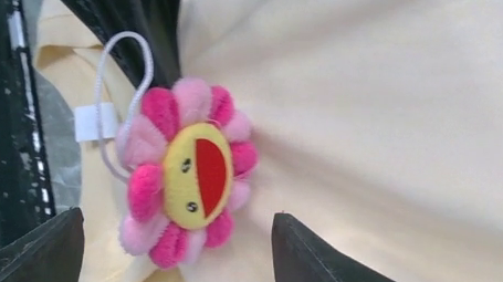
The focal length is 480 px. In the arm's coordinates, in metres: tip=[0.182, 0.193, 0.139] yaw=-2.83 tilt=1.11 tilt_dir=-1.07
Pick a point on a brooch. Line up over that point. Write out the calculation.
Brooch: pixel (195, 171)
Going straight down, the gripper lands at: (211, 231)
Offset right in the image ≈ -0.002 m
Offset up in the image ≈ 0.021 m
Image right, in the arm's axes = (cos(yaw), sin(yaw)) = (cos(-2.83), sin(-2.83)) = (-0.952, -0.307)
Image up, in the arm's axes = (-sin(yaw), cos(yaw)) = (0.307, -0.952)
Move = offset right × image right + offset up × image up = -0.002 × (-0.952, -0.307) + 0.021 × (0.307, -0.952) = (0.008, -0.019) m
Goal = tip + move = (0.182, 0.193) + (0.008, -0.019) = (0.190, 0.174) m
Distance to move = √(0.008² + (-0.019)²) = 0.021 m
Lined up before moving (within 0.02 m)? 0.021 ≥ 0.02, so no
